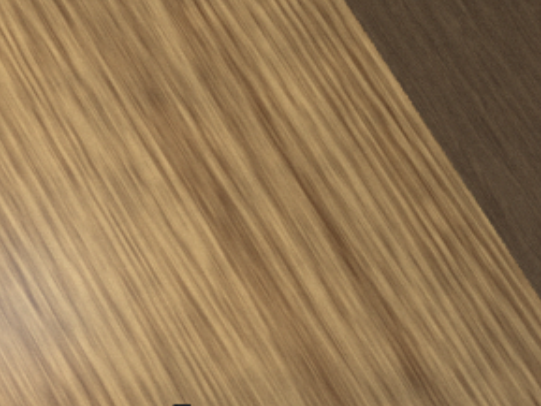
What's the z-distance of pixel (510, 77) from the camera? Answer: 172.5 centimeters
How far does pixel (208, 244) lie from the point of view of this shot? Answer: 54.8 centimeters
Given pixel (528, 62) and pixel (446, 401), return the one farther from the camera. Answer: pixel (528, 62)
